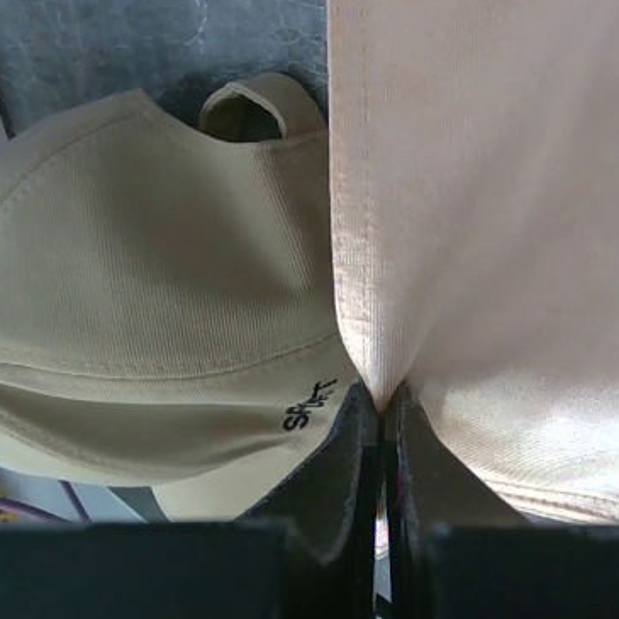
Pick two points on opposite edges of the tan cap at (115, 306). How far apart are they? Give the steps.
Real size ≈ 13.5 cm
Edge pixels: (93, 105), (136, 484)
Apparent size = √((136 - 93)² + (484 - 105)²) = 381 px
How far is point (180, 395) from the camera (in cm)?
21.2
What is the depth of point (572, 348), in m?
0.181
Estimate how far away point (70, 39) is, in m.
0.283
